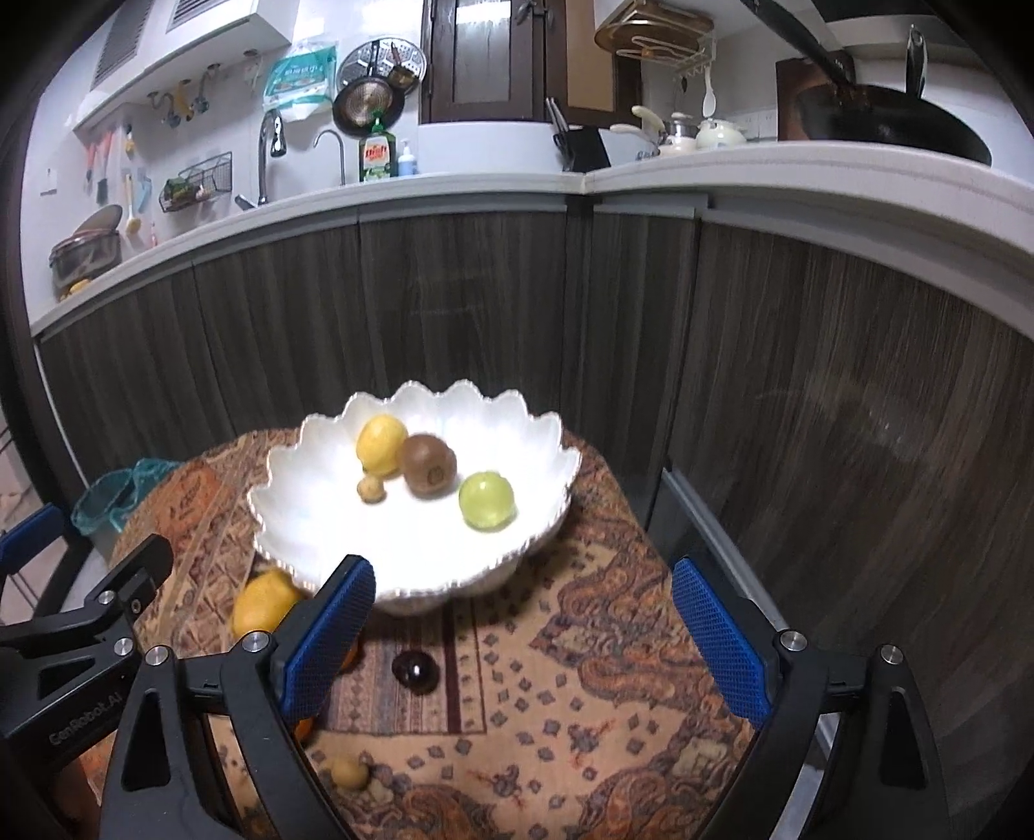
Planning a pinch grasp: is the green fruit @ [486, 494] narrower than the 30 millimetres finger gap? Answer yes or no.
No.
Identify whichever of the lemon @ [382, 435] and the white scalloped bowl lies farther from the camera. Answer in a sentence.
The lemon is more distant.
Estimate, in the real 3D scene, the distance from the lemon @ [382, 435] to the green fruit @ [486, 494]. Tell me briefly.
Looks like 130 millimetres.
